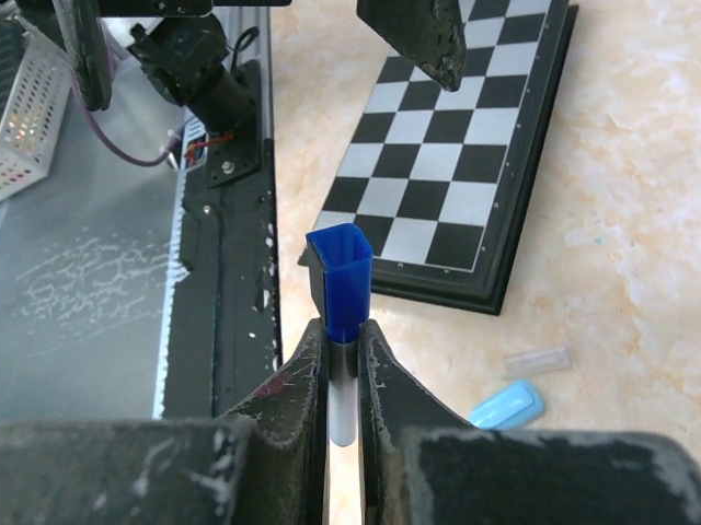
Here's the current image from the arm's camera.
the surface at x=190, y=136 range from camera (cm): 60.8
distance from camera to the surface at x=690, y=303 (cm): 28.5
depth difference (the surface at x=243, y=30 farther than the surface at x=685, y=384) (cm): 40.2
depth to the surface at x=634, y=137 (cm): 35.2
